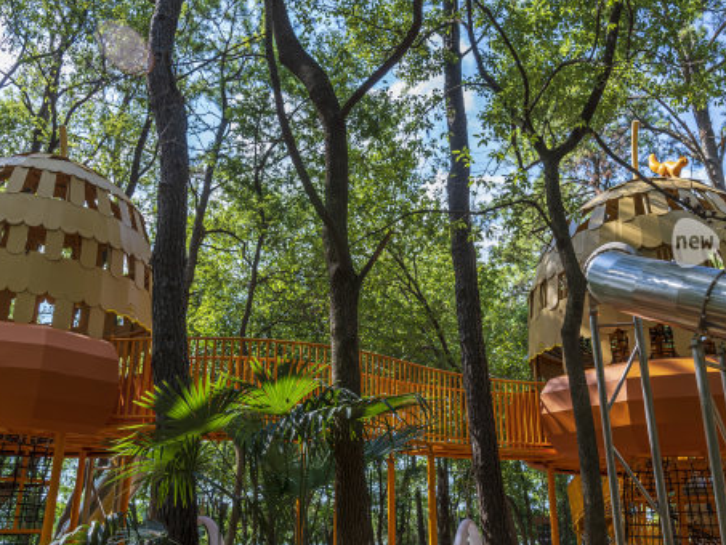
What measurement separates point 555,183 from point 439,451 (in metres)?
8.04

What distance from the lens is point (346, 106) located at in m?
7.54

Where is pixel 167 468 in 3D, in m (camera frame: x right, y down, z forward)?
(-1.62, 1.63, 6.10)

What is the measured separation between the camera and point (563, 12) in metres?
9.24

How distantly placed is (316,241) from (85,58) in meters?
7.68

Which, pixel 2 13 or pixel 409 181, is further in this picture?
pixel 409 181

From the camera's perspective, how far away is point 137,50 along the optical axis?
1679cm

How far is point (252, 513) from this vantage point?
20.4ft

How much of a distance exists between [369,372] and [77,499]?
5.69 meters

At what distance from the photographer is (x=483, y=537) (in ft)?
46.4

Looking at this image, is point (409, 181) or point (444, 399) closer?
point (444, 399)

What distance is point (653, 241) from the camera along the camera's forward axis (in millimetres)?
12966

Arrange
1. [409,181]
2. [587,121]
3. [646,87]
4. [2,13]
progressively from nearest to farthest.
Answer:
[587,121] < [646,87] < [2,13] < [409,181]

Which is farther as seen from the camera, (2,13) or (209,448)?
(2,13)

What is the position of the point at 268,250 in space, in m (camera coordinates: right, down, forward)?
(-2.85, -0.68, 21.85)

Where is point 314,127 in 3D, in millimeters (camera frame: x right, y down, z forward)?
(-1189, -3635, 17818)

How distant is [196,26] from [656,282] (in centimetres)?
1537

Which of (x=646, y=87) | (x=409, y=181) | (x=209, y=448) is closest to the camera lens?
(x=209, y=448)

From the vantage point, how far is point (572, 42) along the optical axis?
8.98 metres

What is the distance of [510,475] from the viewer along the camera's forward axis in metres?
30.5

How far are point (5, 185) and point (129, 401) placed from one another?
14.6 feet

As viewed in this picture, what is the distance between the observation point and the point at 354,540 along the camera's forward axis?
21.4 ft

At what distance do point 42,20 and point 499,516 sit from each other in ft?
46.1
